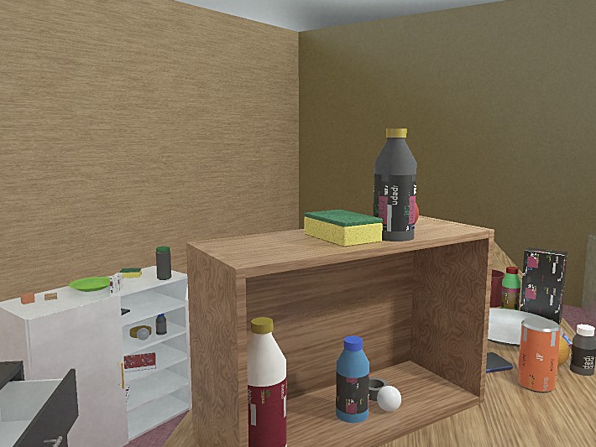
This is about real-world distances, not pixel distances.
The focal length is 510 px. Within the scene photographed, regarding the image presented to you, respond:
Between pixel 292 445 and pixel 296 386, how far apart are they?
0.14 meters

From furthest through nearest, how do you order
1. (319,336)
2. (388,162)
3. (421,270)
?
(421,270)
(319,336)
(388,162)

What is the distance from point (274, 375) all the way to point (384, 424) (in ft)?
0.76

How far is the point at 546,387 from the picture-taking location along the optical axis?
2.982 ft

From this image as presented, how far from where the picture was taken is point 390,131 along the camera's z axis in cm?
73.6

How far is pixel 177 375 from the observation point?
267.5cm

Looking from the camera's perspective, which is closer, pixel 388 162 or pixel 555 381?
pixel 388 162

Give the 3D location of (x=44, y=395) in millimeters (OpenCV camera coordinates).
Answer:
(-671, 455, 1370)

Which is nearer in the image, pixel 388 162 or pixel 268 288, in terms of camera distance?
pixel 388 162

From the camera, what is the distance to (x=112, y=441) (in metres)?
2.28

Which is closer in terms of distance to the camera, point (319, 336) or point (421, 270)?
point (319, 336)

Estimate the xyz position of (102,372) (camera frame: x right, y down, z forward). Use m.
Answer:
(-0.832, 0.638, 2.202)

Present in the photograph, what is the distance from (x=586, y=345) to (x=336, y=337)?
1.613 feet

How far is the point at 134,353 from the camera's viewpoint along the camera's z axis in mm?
2616

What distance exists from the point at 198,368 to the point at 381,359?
39.0 centimetres

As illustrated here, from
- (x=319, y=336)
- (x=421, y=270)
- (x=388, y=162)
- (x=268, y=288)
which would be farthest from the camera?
(x=421, y=270)

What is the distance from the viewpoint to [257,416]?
2.269ft

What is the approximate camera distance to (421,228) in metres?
0.85

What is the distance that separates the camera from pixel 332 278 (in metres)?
0.89

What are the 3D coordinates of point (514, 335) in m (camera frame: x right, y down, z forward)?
(0.502, 0.259, 1.167)

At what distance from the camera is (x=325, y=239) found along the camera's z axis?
2.444 feet

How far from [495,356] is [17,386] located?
119.7cm

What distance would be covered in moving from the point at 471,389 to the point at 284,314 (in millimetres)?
360
